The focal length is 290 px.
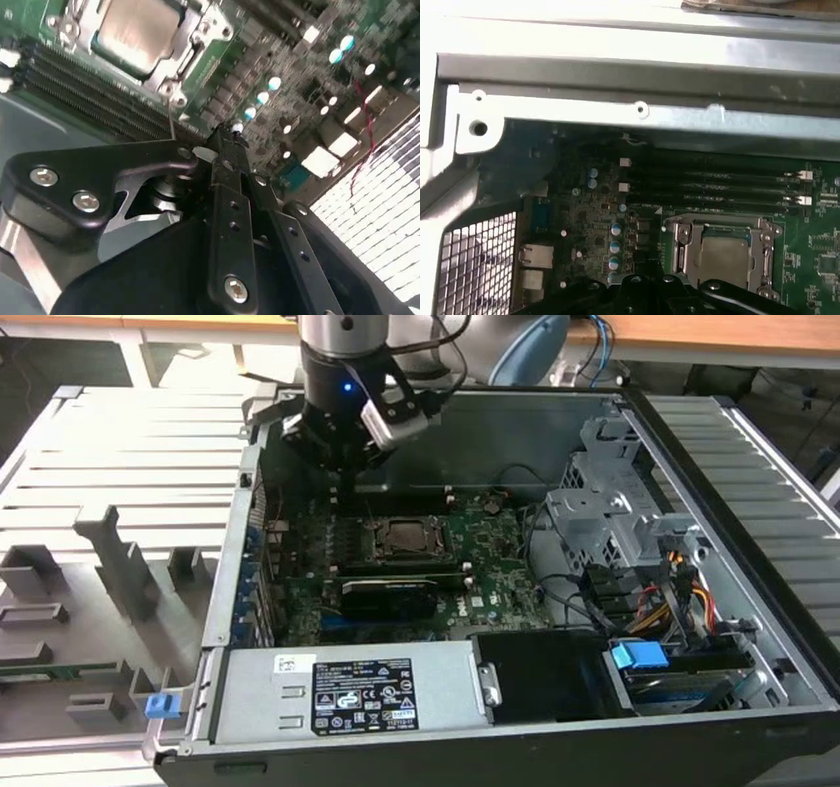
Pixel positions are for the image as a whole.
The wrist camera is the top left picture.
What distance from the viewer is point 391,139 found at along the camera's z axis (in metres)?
0.182

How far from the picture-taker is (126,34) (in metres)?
0.180

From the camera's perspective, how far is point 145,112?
216 millimetres

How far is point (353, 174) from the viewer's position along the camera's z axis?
0.196 meters

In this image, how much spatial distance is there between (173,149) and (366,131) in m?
0.153

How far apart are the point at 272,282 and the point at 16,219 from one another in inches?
2.56

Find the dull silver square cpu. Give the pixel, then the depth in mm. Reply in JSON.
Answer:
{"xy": [136, 28], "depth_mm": 178}

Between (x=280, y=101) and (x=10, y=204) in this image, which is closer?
(x=10, y=204)

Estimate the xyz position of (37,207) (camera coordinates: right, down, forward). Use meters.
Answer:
(-0.038, 0.011, 0.063)

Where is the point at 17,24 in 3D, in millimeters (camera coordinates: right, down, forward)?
(-122, -85, 184)

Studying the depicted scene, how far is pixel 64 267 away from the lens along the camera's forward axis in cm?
6.3

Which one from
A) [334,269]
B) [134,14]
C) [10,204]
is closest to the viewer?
[10,204]

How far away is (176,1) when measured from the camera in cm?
17.4

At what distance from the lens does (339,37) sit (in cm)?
18.7

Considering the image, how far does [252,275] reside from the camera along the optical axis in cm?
6.7

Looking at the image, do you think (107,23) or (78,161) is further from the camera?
(107,23)

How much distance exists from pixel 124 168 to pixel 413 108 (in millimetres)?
177

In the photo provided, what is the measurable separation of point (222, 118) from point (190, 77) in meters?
0.039
